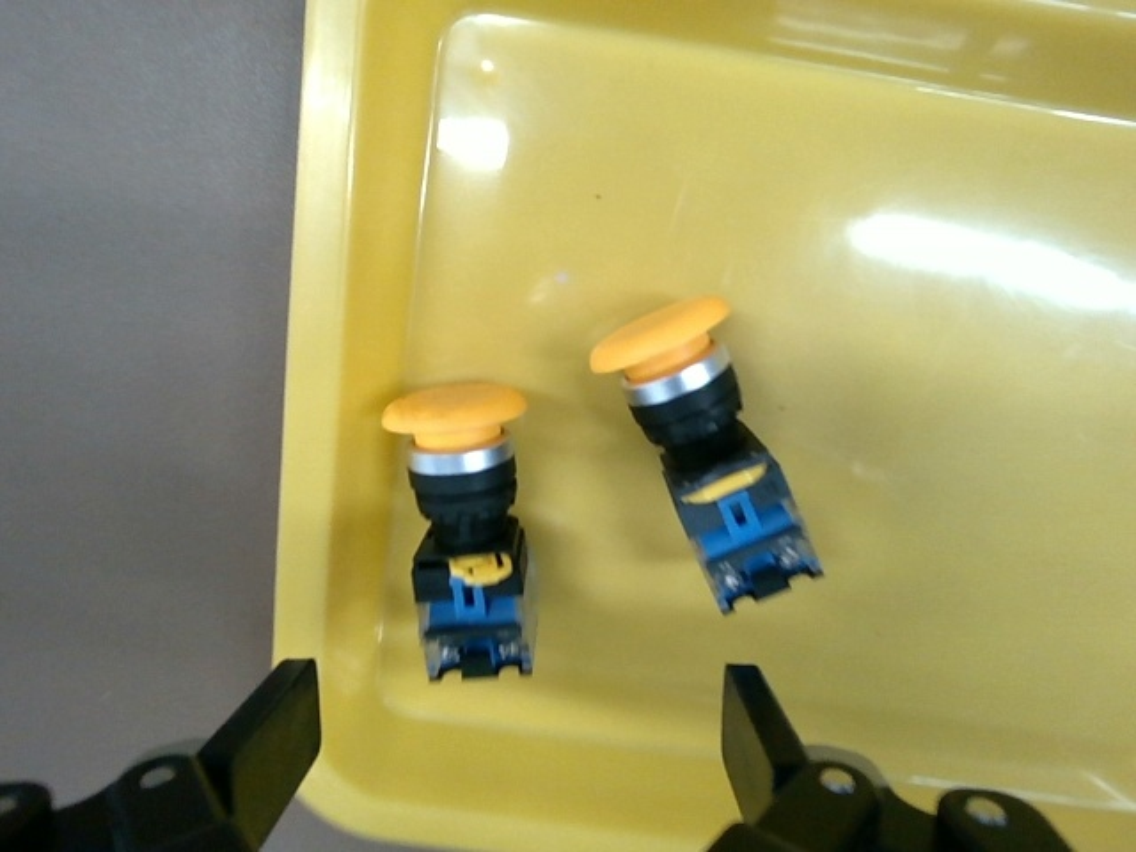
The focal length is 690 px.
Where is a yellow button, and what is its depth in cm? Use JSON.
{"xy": [664, 341], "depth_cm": 16.8}
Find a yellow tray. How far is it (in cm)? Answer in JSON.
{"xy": [897, 178], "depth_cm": 18.8}
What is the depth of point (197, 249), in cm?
19.7
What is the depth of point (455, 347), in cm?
20.2
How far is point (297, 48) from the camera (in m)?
0.184
